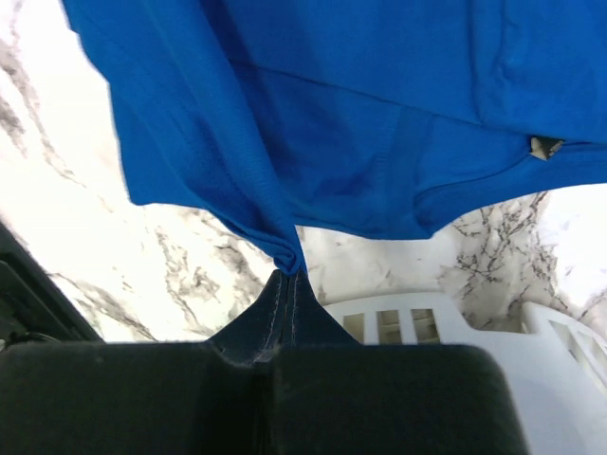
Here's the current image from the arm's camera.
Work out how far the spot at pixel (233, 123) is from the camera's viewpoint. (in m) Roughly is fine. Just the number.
0.17

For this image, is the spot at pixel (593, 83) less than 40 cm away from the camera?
yep

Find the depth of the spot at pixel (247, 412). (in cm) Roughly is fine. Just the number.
6

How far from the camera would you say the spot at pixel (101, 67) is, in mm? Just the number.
186

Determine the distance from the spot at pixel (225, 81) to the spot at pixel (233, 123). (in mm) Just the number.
19

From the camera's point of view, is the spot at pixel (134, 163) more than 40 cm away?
nope

